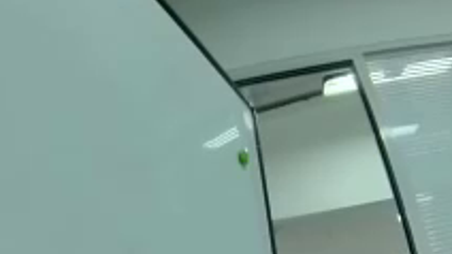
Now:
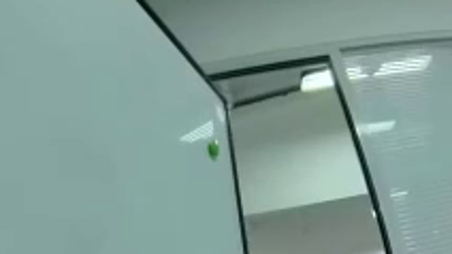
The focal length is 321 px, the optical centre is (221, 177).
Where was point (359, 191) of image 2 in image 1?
[384, 195]
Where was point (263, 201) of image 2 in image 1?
[290, 206]
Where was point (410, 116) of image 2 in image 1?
[434, 119]
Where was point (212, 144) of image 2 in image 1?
[241, 151]
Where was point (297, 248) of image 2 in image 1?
[324, 253]
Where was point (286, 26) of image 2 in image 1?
[309, 31]
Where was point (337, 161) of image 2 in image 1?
[363, 165]
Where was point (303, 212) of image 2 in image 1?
[327, 217]
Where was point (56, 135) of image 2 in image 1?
[94, 143]
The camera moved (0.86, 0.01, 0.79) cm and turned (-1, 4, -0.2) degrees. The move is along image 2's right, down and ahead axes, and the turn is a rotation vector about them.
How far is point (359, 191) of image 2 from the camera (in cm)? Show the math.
In image 1: (384, 195)
Lens distortion: too large to triangulate
Depth ≈ 289.8 cm
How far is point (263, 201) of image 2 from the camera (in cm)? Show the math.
In image 1: (290, 206)
Lens distortion: small
Without the rotation = (290, 206) rotated by (1, -4, 0.2) degrees = (267, 200)
Shift in x = 267 - 263 = 4 px, too small to triangulate
Depth ≈ 304.0 cm
